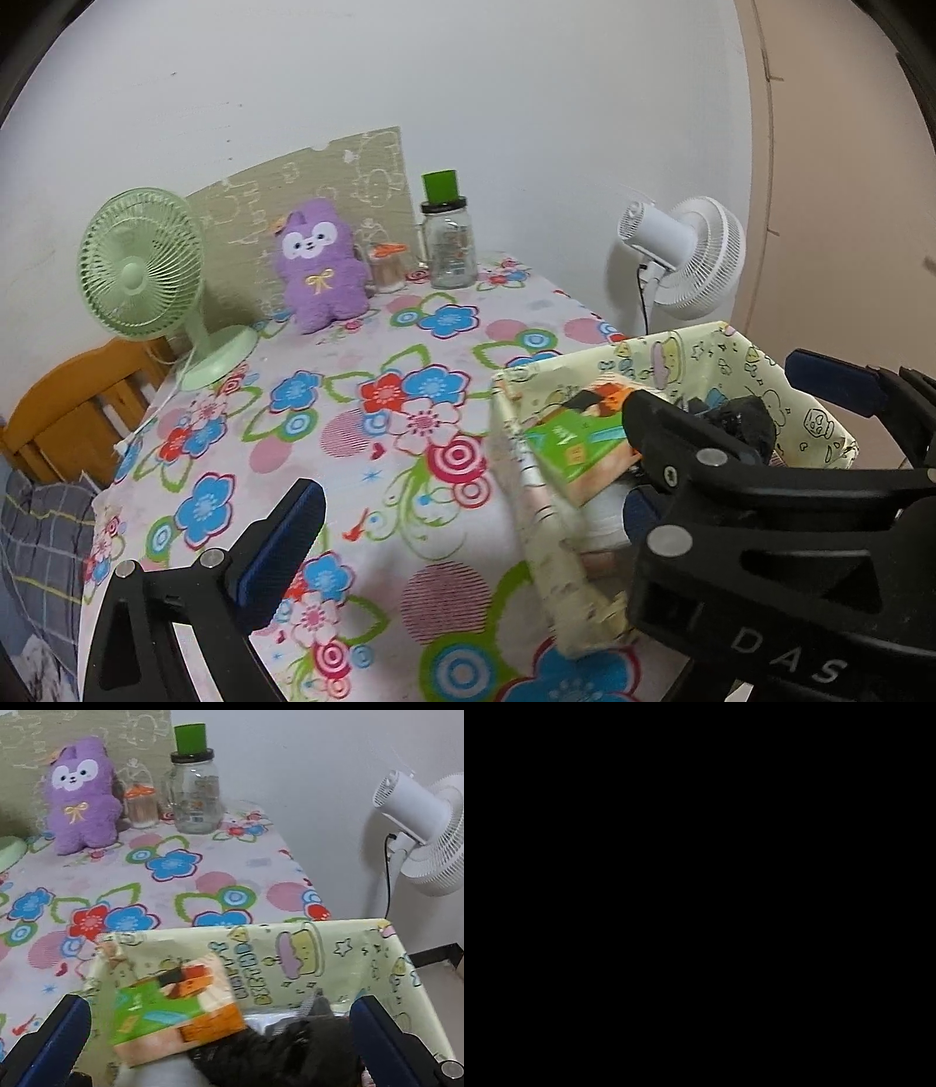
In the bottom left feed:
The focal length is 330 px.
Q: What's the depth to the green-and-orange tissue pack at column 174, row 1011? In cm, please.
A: 16.5 centimetres or so.
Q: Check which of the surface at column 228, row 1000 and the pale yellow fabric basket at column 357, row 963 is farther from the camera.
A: The pale yellow fabric basket at column 357, row 963 lies farther out.
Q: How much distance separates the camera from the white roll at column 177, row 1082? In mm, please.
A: Estimated at 166 millimetres.
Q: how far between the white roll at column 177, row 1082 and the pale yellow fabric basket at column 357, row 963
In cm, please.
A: That's roughly 14.8 centimetres.
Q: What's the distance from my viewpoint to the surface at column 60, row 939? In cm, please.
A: 35.7 centimetres.
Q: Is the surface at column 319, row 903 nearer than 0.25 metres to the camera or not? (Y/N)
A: N
